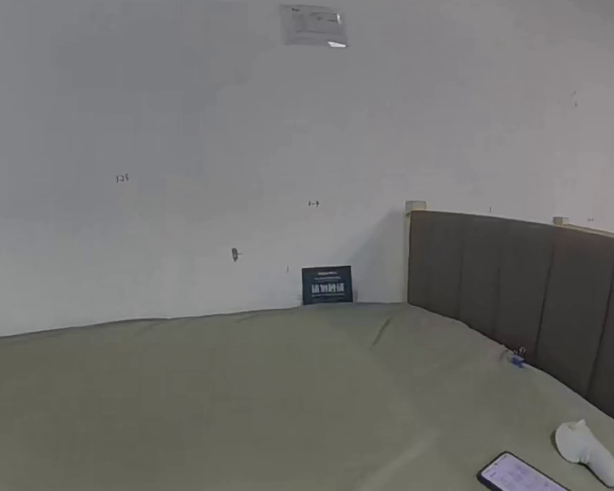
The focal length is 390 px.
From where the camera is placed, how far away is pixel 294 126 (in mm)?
1286

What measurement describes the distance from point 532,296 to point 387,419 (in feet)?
1.428

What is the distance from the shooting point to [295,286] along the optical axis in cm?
132.7

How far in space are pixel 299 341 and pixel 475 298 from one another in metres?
0.465

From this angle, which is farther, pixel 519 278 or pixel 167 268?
pixel 167 268

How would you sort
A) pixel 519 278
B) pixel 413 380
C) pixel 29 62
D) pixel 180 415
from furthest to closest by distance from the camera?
pixel 29 62 > pixel 519 278 > pixel 413 380 > pixel 180 415

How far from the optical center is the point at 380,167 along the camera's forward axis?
1376 millimetres

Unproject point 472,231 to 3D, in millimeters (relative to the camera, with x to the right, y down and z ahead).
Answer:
(432, -57, 990)

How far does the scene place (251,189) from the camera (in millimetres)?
1264

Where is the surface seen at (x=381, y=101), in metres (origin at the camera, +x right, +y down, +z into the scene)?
(0.279, -0.514, 1.361)

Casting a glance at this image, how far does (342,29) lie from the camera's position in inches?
51.39

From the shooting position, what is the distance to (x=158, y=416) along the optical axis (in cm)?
55.5

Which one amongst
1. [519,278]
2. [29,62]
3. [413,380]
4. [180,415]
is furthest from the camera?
[29,62]

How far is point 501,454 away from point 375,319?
0.621m

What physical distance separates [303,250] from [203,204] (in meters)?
0.361

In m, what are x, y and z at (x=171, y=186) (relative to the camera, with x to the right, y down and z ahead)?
(-0.416, -0.200, 1.194)

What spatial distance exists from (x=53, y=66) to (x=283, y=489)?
1374 mm

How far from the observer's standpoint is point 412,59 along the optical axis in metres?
1.382

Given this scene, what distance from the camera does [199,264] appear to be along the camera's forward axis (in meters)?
1.232

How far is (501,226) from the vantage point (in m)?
0.877

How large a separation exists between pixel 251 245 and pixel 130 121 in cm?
56.5

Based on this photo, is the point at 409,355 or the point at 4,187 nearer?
the point at 409,355

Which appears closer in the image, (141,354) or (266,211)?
(141,354)
